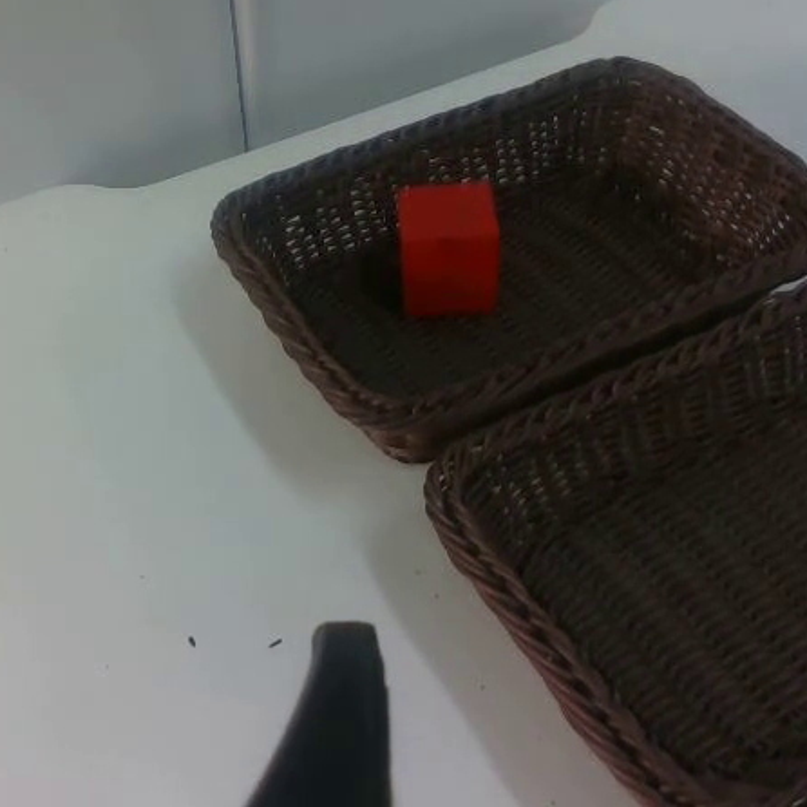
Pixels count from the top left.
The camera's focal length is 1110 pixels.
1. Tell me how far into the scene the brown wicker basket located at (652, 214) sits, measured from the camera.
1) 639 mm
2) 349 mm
1
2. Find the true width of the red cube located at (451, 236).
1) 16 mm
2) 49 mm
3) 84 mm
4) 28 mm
2
